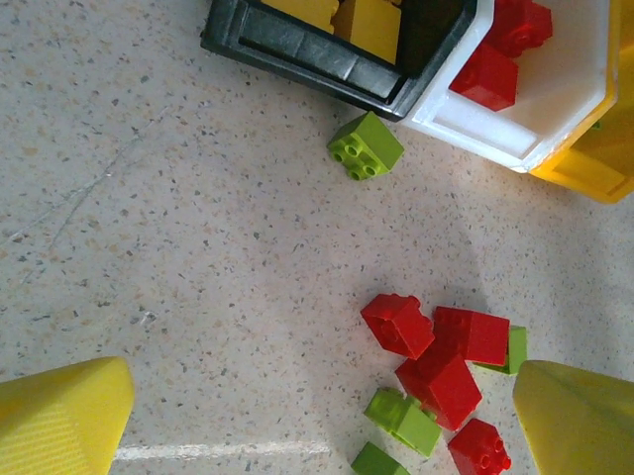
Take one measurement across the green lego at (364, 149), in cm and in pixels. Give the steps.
Real size ~ 3.4 cm
Edges: (345, 167), (388, 130)
Size in pixels = sqrt((388 - 345)**2 + (167 - 130)**2) = 57 px
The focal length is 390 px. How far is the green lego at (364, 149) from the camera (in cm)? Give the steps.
Distance = focal length * real size / size in pixels = 390 * 3.4 / 57 = 23.3 cm
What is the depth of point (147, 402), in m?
0.185
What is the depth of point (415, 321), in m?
0.224
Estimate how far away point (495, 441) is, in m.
0.264
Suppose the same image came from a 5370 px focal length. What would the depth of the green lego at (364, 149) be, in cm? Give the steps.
Distance = focal length * real size / size in pixels = 5370 * 3.4 / 57 = 320.3 cm
